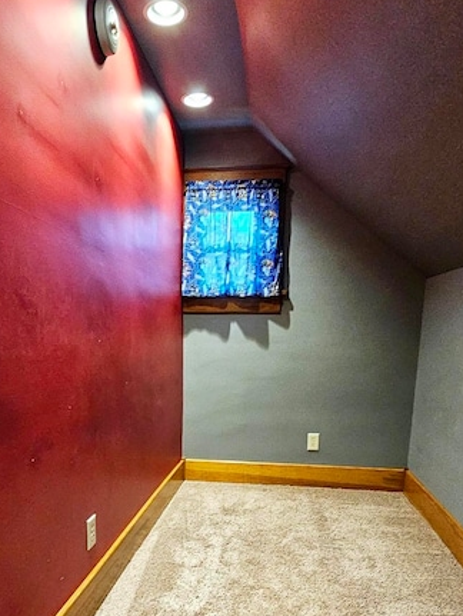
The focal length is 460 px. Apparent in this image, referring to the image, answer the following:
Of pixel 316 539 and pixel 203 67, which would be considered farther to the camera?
pixel 203 67

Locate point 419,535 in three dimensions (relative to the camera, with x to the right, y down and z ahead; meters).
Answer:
(1.00, 1.22, 2.29)

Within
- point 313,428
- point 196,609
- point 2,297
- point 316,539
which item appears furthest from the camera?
point 313,428

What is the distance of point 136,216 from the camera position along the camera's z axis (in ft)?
7.56

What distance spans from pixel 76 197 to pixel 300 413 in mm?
2136

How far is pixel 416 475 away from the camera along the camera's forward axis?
288 centimetres

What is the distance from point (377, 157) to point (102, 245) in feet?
4.25

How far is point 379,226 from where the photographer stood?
3090mm

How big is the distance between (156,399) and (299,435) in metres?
1.15

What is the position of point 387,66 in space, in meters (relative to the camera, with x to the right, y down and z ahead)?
(0.48, -0.71, 1.76)

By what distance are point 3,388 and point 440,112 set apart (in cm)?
158

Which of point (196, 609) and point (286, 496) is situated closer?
point (196, 609)

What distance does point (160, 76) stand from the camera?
2.78 m

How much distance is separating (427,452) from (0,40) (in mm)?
2733

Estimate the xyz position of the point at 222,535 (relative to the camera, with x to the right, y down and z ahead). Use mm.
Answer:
(-46, 1193, 2188)

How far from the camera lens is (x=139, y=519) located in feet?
6.83

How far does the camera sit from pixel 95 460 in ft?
5.41

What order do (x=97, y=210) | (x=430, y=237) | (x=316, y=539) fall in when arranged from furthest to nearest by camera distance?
(x=430, y=237)
(x=316, y=539)
(x=97, y=210)

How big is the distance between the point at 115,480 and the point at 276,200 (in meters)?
2.15

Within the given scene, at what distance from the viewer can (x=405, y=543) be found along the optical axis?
2180 millimetres

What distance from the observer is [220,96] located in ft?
9.79

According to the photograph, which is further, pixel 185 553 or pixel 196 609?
pixel 185 553

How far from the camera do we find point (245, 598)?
161 cm
